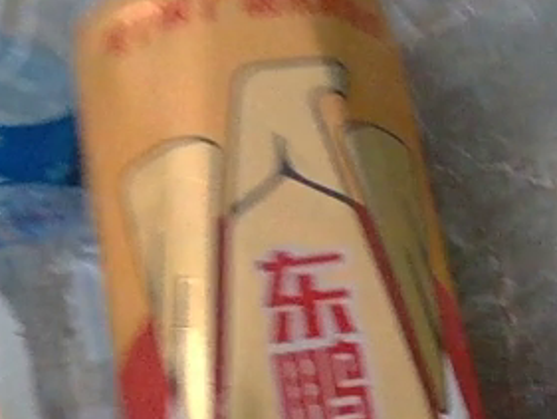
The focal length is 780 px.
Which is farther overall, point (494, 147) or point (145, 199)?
point (494, 147)

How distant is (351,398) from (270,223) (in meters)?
0.030

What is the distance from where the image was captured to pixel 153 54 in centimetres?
13.9

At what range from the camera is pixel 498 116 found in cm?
16.3

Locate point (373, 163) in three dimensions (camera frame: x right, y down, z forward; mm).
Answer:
(16, -7, 130)

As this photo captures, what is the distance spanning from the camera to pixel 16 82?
20.8 centimetres

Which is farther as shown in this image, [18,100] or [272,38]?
[18,100]

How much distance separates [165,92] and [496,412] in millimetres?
93

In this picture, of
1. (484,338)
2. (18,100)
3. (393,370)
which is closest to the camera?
(393,370)

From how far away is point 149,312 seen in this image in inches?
5.01

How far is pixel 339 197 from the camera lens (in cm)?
12.6

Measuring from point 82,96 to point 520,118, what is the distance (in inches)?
3.44

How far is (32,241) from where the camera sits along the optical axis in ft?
0.664

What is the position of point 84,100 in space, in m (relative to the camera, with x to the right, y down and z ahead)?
(-0.036, -0.020, 0.151)

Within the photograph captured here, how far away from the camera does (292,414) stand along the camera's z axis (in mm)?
114

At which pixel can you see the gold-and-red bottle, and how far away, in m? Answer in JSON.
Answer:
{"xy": [296, 372], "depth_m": 0.116}

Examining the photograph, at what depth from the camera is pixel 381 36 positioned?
146mm

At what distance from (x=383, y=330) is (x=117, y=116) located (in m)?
0.061
